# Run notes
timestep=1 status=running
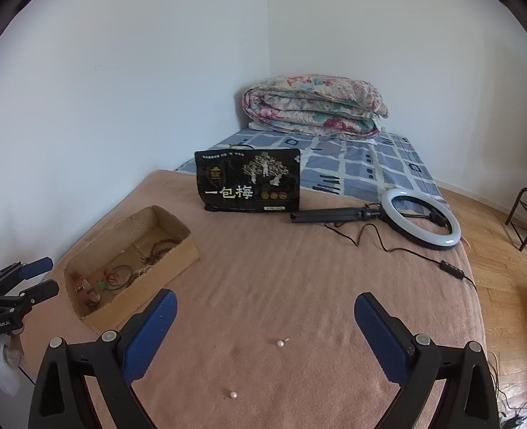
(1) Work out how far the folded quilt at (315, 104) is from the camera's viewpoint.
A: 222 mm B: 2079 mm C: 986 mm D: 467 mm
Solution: C
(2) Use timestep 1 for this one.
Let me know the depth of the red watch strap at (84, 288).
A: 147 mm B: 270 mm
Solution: B
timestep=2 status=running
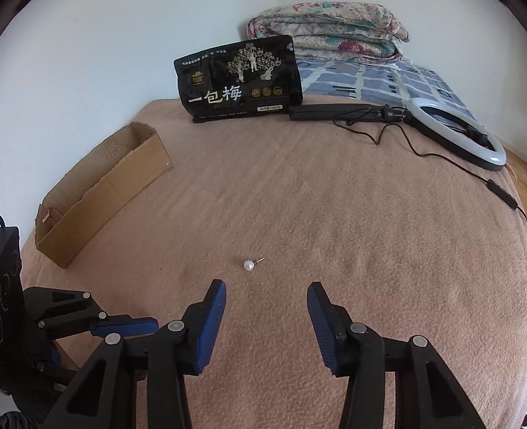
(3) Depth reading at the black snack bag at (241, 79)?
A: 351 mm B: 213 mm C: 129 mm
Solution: A
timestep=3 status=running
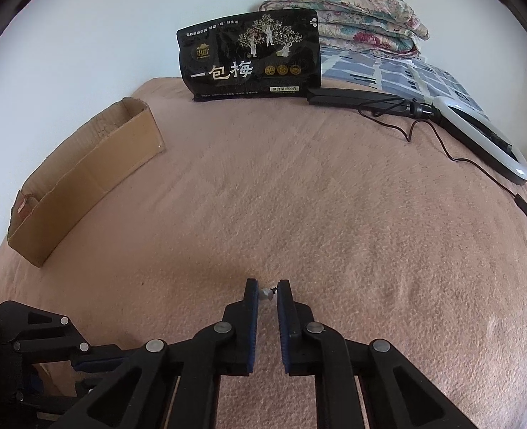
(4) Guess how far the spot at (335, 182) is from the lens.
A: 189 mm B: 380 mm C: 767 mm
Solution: A
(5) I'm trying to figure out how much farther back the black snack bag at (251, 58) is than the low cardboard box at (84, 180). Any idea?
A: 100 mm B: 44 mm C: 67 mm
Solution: A
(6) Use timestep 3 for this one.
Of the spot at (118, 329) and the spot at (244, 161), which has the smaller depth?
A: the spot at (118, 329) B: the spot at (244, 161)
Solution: A
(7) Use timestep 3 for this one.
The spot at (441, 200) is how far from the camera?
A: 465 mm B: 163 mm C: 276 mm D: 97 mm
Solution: B
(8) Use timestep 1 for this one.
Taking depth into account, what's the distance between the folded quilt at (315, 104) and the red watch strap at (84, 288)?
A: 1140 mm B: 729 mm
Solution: A
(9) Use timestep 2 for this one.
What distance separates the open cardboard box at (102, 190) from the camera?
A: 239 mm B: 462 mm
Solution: A
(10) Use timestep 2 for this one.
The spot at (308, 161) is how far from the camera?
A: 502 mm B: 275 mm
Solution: B
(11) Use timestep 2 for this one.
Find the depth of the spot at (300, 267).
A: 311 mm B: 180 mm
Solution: B
